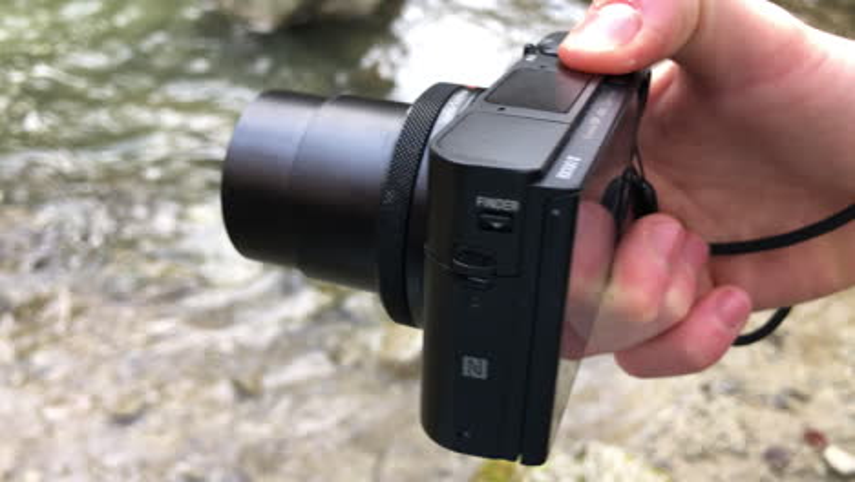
Q: Which of these is closer to the viewer: the compact digital camera or the camera lens at x=335, y=188?
A: The compact digital camera.
Q: Tell me if the camera lens at x=335, y=188 would slide into a 2 cm opening without touching the sides. Write 1 for yes and 0 for no.
A: 0
